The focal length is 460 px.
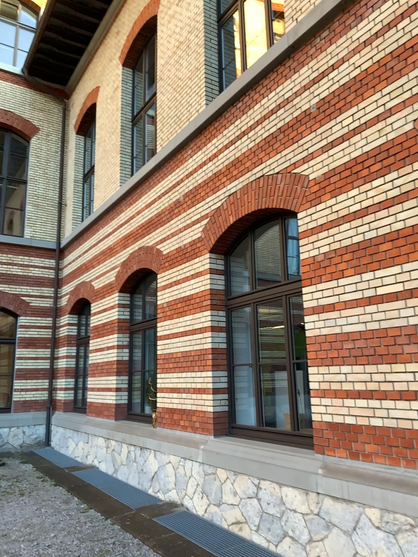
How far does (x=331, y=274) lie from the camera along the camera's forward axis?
4.31 meters

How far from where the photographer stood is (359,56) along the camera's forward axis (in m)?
4.29

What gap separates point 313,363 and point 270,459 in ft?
3.62

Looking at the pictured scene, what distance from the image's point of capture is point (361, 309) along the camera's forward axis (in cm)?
396

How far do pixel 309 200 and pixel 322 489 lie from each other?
8.78ft

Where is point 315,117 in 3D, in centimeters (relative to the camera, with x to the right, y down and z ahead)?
(108, -156, 466)

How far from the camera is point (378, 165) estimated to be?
156 inches

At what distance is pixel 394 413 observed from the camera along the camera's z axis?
3607 mm

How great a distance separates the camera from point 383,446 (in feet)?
12.1

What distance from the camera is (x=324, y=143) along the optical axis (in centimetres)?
453

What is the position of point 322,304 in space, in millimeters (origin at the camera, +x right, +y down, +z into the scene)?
(1072, 302, 4348)

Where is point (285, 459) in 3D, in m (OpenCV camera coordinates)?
(0.75, 1.81, 4.48)

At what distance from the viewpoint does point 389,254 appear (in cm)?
379

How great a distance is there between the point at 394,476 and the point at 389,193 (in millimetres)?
2232

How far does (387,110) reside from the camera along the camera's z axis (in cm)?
394
